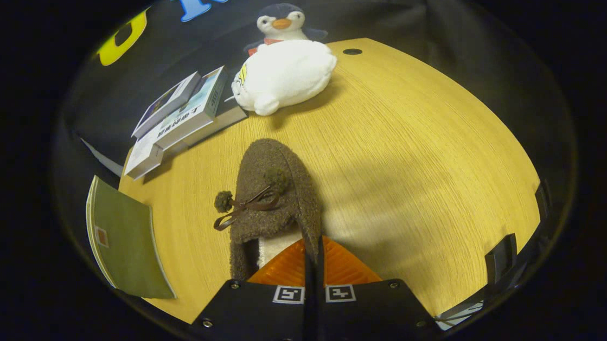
What's the camera's distance to the wooden table seen at 413,148, in cm? Digits only. -> 20.2
The white plush toy seen at 282,74 is how far from the camera, in cm? Digits only. -> 22.9
How far into the scene is the brown fuzzy shoe seen at 275,186, counting from the camera, in cm? Digits only. -> 15.4
Tell me the distance from the camera to point 363,260. I need it in cm. Digits only. -> 16.2
From where this photo was taken, how far away is point 282,293, in cm? Digits only. -> 6.3
How far is point 194,282 from where the picture was taken, in cm? Digits only. -> 19.6
Tell me the distance between the brown fuzzy shoe seen at 275,186 and the white plush toy seen at 282,74. I need it in cm. Digits only. -> 19.5
